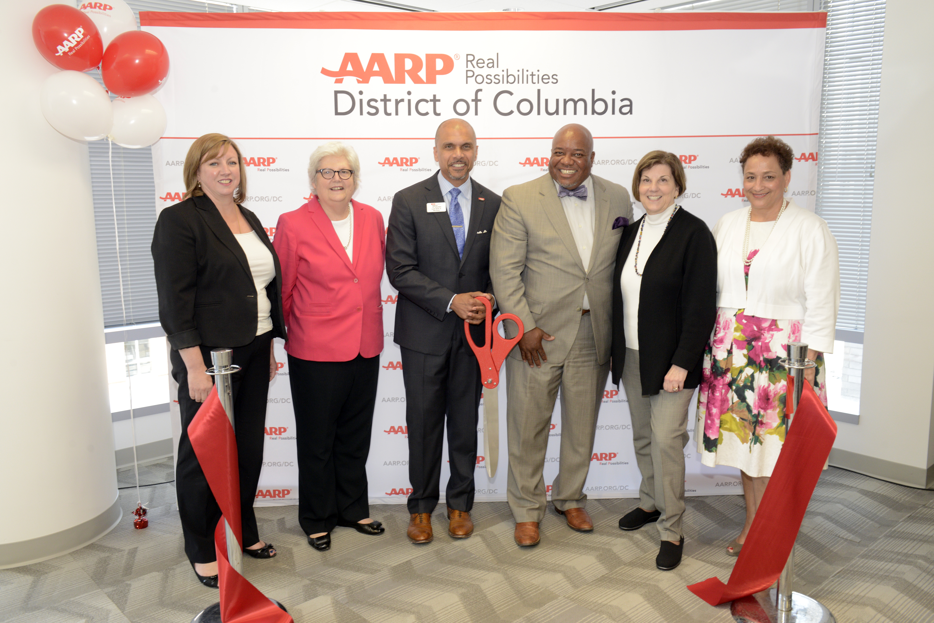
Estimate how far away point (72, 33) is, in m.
2.539
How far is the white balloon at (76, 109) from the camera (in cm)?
257.0
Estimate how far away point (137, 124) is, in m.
2.811
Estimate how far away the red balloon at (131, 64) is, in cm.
270.9
